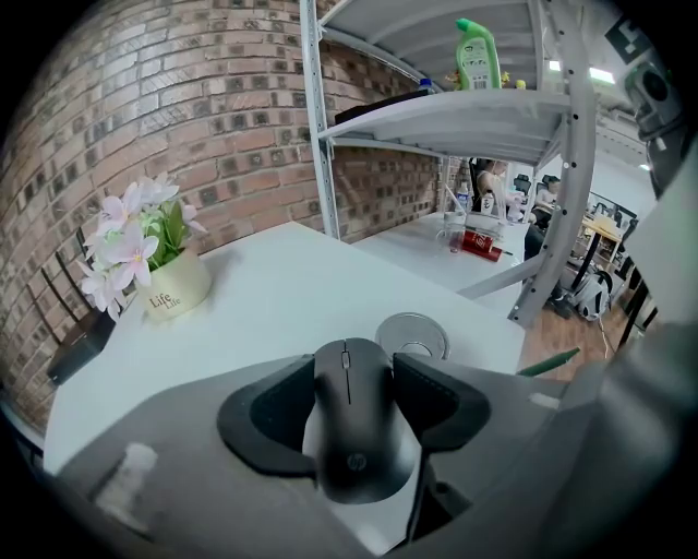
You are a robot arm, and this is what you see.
Which is farther from the spot the photo was taken from, the spot at x=401, y=266 or the spot at x=493, y=361?
the spot at x=401, y=266
Depth check: is the spot at x=249, y=142 in front of the spot at x=390, y=346 from the camera's point of view? (Y/N)
N
Find the depth of the spot at x=352, y=239. Round it.
0.71 m
Which is the closer of the two, the spot at x=395, y=400 or the spot at x=245, y=330?
the spot at x=395, y=400
